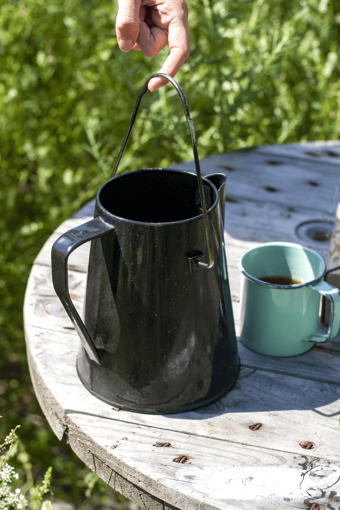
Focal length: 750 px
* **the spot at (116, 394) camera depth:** 73.9 centimetres
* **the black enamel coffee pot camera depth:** 68.4 centimetres
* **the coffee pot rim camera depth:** 65.8 centimetres
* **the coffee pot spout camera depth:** 74.6 centimetres
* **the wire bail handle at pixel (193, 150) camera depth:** 64.5 centimetres
